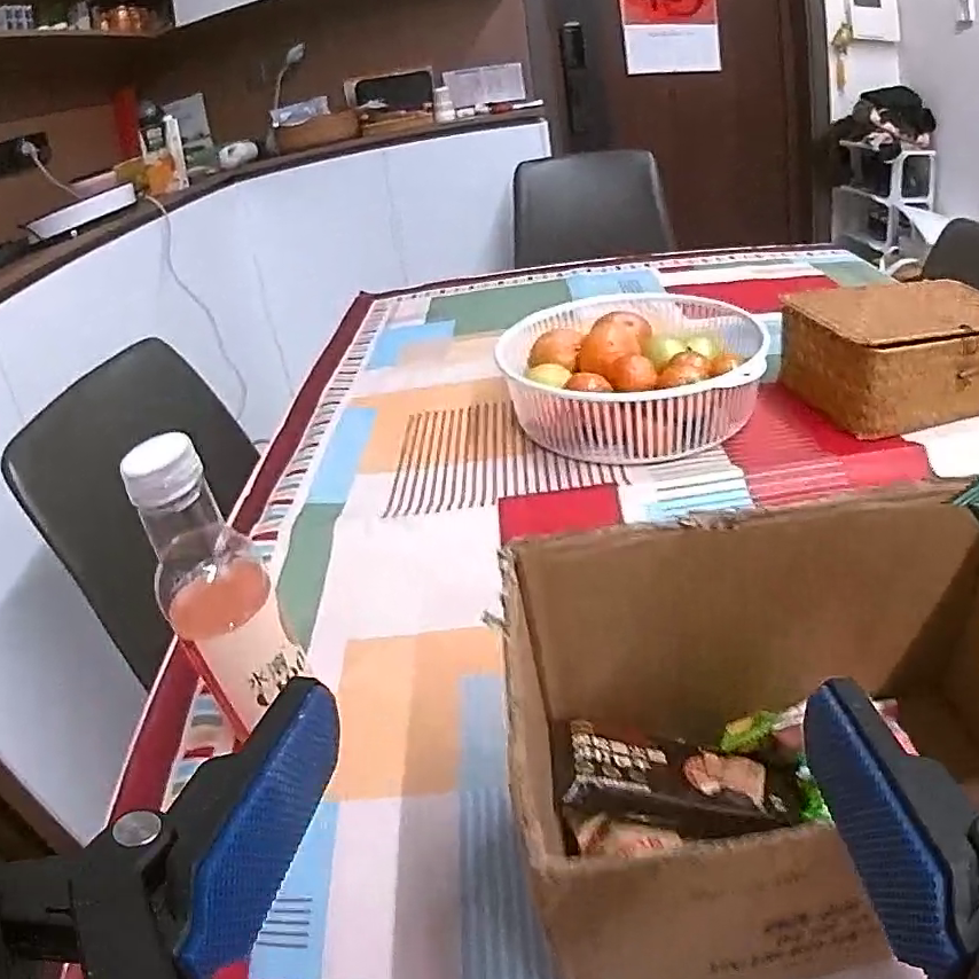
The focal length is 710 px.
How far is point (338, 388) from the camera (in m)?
0.822
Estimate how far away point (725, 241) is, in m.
2.457
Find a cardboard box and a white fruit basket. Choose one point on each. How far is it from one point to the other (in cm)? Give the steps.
Cardboard box: at (683, 628), depth ≈ 30.6 cm
White fruit basket: at (671, 421), depth ≈ 57.3 cm
Offset in the image plane ≈ 12.6 cm
Depth offset = 57.3 - 30.6 = 26.7 cm
Total distance = √(offset in the image plane² + depth offset²) = √(12.6² + 26.7²) = 29.5 cm
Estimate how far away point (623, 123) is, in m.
2.185
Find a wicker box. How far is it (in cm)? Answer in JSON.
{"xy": [887, 359], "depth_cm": 55.7}
